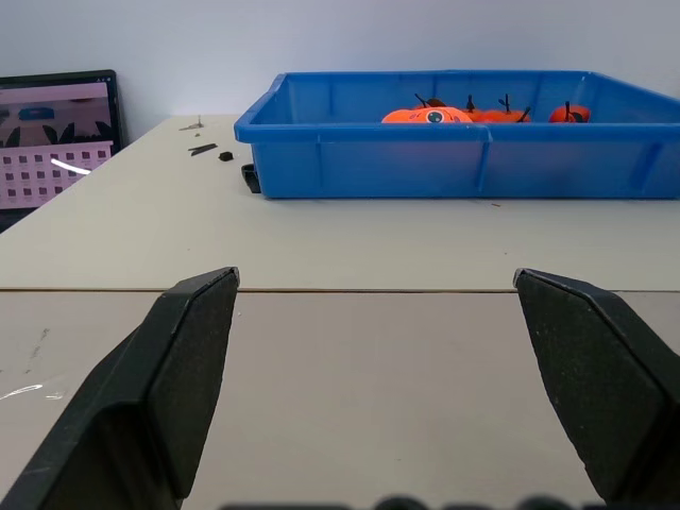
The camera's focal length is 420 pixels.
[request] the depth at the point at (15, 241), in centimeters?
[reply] 33.1 centimeters from the camera.
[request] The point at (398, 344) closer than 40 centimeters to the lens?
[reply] yes
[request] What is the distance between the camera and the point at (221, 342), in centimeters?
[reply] That's 9.0 centimeters.
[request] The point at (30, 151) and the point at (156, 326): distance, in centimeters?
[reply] That's roughly 77.1 centimeters.
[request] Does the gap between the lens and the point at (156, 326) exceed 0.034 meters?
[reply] yes
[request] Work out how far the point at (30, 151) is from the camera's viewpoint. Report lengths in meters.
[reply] It's 0.658 meters away.
